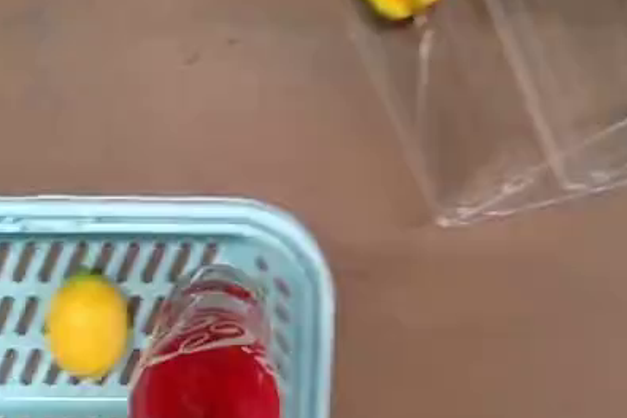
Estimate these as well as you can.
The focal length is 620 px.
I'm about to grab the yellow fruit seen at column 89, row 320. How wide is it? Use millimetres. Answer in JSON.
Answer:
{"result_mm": 63}
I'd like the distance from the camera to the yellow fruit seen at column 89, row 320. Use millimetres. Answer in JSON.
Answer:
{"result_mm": 479}
